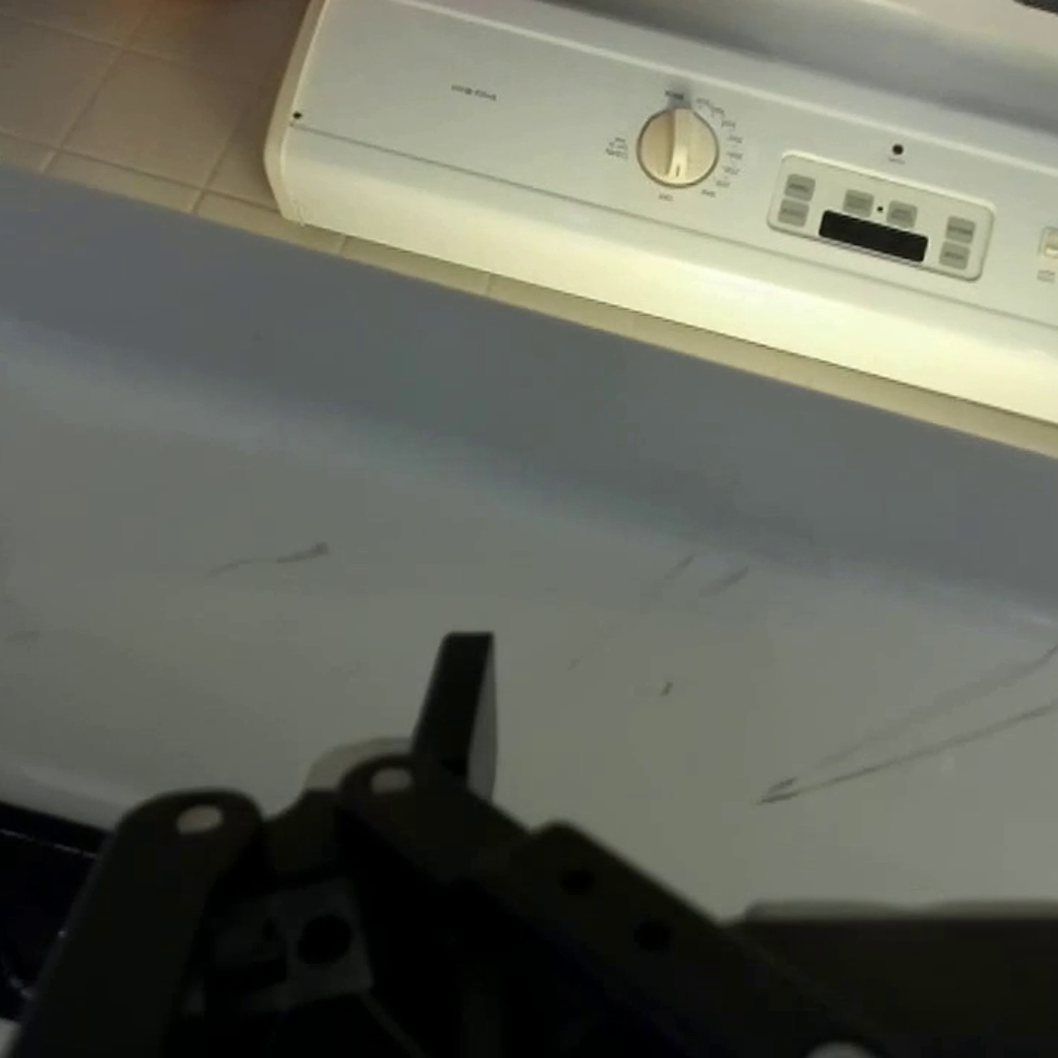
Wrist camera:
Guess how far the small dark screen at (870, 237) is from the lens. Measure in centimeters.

72.5 cm.

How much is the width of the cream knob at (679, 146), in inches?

2.2 in.

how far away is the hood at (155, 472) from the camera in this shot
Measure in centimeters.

20.1 cm.

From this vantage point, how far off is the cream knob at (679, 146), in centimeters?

72.5 cm.

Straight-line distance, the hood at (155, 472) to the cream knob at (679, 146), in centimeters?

59.8 cm.

